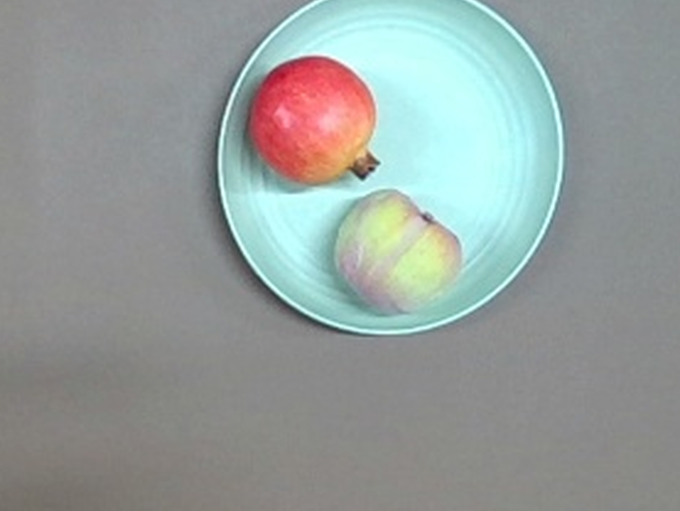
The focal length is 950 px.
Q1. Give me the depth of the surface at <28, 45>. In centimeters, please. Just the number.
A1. 61.7

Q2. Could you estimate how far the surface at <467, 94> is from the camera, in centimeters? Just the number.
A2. 65.9

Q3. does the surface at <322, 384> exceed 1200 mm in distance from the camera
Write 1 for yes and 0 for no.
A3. 0

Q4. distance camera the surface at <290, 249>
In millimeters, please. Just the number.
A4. 644

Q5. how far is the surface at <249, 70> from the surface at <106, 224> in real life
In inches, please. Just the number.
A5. 5.4

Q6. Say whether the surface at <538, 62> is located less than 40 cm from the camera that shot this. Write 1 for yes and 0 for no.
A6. 0

